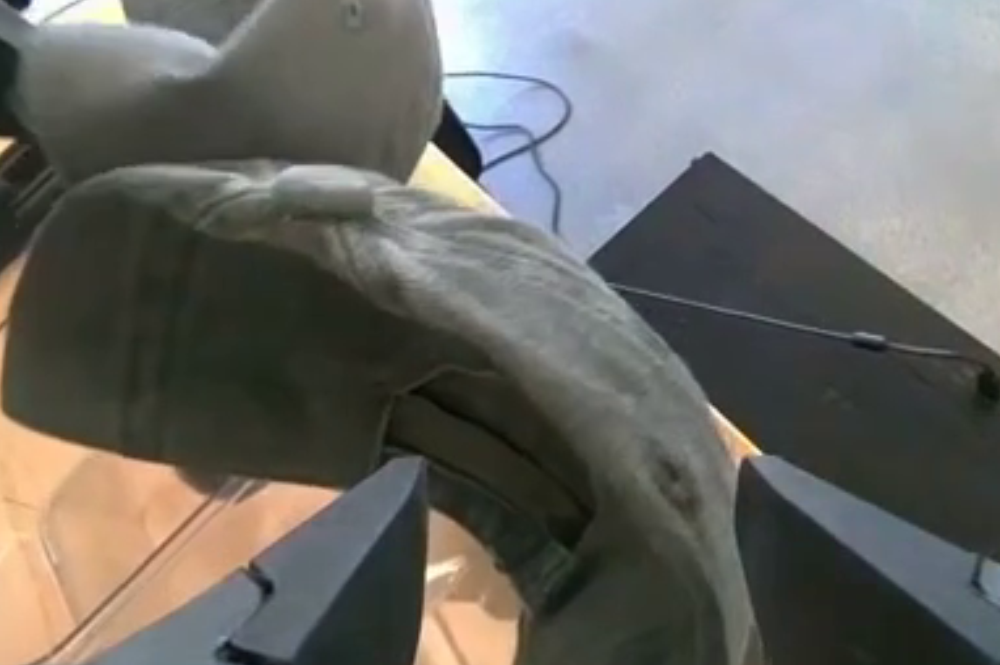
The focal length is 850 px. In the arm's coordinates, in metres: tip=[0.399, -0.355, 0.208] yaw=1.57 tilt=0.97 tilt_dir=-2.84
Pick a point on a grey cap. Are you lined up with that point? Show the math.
Grey cap: at (171, 90)
Where the gripper would land if lowered vertically: (635, 528)
Error right in the picture ≈ -0.080 m
Error up in the picture ≈ 0.091 m
Picture right, in the arm's axes = (cos(yaw), sin(yaw)) = (cos(1.57), sin(1.57)) = (0.001, 1.000)
Picture up, in the arm's axes = (-sin(yaw), cos(yaw)) = (-1.000, 0.001)
Move = error right * picture right + error up * picture up = -0.080 * (0.001, 1.000) + 0.091 * (-1.000, 0.001) = (-0.091, -0.080) m
Goal = tip + move = (0.399, -0.355) + (-0.091, -0.080) = (0.308, -0.435) m
Length of the move = sqrt((-0.091)^2 + (-0.080)^2) = 0.121 m
Lined up (within 0.02 m)? 0.121 >= 0.02, so no
